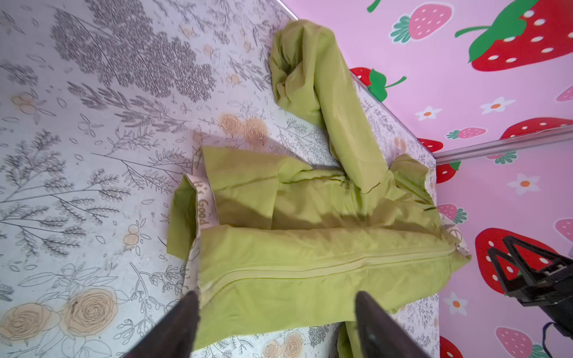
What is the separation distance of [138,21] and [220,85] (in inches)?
4.07

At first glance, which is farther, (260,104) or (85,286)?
(260,104)

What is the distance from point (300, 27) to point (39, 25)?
0.276 metres

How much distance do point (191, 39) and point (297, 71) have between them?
0.146 m

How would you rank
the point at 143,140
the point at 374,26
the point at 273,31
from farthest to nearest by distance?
the point at 374,26
the point at 273,31
the point at 143,140

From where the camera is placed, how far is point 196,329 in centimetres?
7.4

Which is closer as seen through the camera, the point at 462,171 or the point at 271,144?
the point at 271,144

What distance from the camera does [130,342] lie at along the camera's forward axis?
19.7cm

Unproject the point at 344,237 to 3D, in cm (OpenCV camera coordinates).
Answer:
(8.7, 6.1, 26.6)

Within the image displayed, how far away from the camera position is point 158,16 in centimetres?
24.0

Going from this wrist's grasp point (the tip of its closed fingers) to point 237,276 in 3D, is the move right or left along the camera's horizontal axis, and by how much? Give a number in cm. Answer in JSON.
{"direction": "left", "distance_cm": 3.6}

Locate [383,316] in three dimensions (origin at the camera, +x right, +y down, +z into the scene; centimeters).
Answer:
(3.8, 4.3, 7.1)

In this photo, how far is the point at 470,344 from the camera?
1.922 ft

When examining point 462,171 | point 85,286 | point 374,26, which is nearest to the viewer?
point 85,286

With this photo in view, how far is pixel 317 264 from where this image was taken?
0.756 ft

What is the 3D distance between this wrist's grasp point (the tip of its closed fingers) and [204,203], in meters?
0.142

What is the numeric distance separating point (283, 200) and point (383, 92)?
17.59 inches

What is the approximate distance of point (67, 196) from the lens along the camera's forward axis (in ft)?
0.595

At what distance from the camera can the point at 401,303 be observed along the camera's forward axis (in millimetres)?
330

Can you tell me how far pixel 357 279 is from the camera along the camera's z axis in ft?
0.882

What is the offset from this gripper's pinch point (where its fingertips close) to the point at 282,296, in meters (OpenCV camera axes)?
(0.005, 0.054, 0.114)

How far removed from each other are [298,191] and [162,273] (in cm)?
19.6

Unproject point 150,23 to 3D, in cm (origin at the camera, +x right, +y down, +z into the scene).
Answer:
(-15.0, -18.1, 23.4)

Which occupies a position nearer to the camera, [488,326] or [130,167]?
[130,167]

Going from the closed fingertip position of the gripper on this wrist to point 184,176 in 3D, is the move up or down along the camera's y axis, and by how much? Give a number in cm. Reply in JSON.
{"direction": "up", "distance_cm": 6.3}

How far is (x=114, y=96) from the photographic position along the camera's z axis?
20.8cm
